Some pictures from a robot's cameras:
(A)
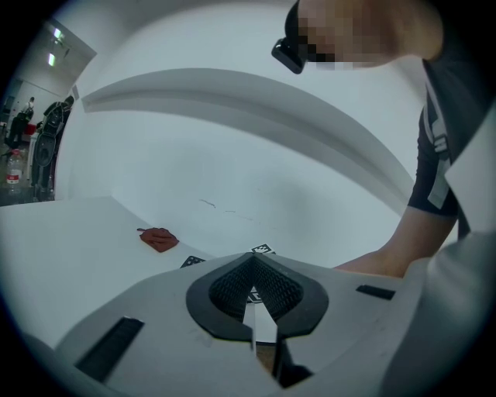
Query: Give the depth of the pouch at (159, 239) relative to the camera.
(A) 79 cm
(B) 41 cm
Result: (B)
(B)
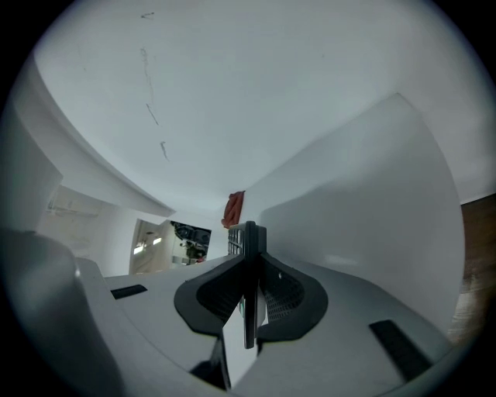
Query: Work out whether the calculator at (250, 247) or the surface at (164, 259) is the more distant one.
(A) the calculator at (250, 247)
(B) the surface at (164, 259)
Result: (B)
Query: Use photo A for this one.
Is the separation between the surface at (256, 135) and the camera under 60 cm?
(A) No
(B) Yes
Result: (B)
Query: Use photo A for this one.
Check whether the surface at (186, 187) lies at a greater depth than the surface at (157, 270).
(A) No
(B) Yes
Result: (B)
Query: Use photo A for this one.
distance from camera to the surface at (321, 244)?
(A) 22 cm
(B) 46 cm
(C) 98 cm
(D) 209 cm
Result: (B)
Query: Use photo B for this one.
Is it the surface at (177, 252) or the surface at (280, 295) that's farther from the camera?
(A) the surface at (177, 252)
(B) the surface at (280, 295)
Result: (A)
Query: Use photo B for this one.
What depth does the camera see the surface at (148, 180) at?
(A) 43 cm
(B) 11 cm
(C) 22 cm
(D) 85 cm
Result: (A)
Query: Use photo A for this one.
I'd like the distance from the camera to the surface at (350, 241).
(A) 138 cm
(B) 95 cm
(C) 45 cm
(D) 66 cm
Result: (C)
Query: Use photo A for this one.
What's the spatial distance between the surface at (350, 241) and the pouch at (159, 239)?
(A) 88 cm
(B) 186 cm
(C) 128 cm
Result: (A)
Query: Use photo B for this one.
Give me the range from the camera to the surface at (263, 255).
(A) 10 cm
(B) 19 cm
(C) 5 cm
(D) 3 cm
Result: (A)
